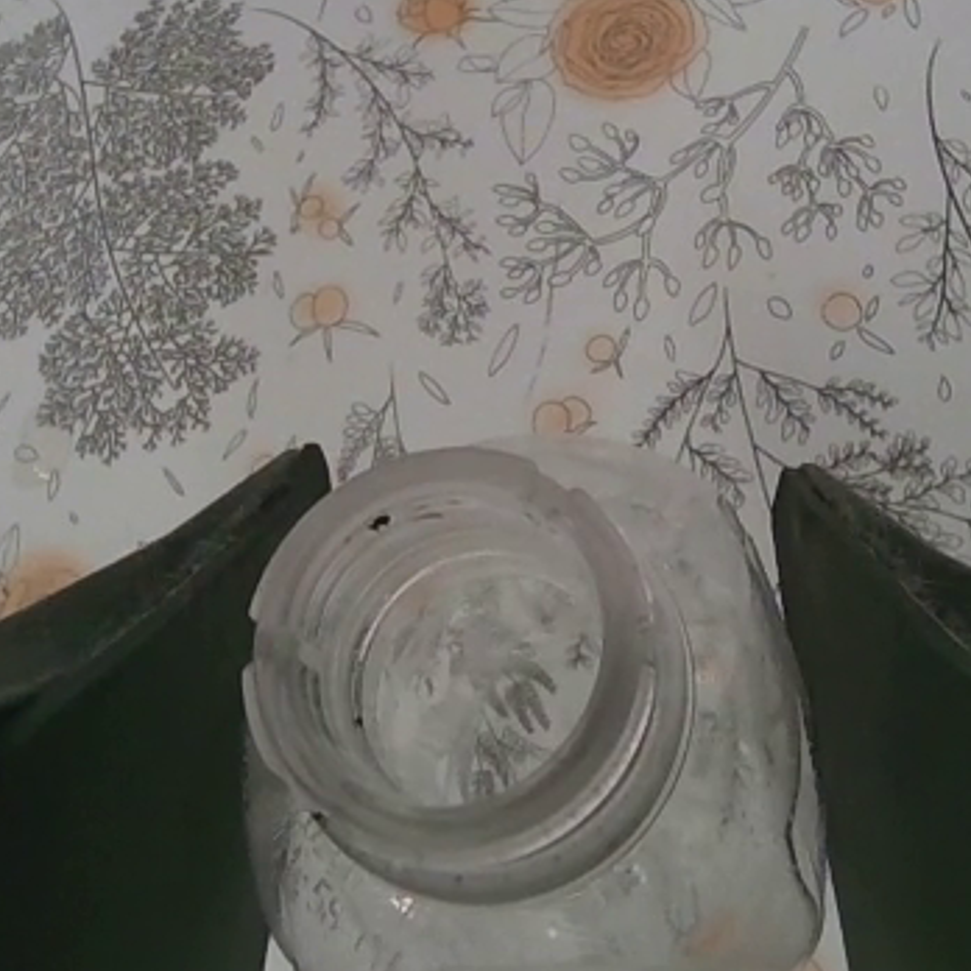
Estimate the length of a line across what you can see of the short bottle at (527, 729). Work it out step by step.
Actual size ≈ 6.1 cm
Endpoints: (246, 729), (804, 729)
Size in the image = 804 - 246 = 558 px
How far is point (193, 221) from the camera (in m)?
0.293
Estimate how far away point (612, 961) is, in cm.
10.7
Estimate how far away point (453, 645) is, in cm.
11.1
